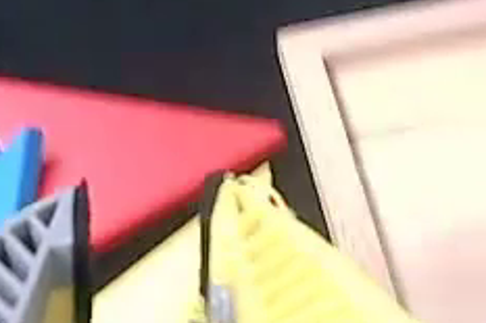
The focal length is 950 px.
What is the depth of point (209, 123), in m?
0.26
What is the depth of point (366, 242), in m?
0.23
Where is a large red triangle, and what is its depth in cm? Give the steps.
Location: (147, 155)
Edge pixels: (100, 249), (123, 97)
Size in pixels = sqrt((123 - 100)^2 + (249 - 97)^2) = 154 px
True size: about 4.3 cm
Distance = focal length * true size / size in pixels = 950 * 4.3 / 154 = 26.5 cm
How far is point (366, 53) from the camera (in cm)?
26.1
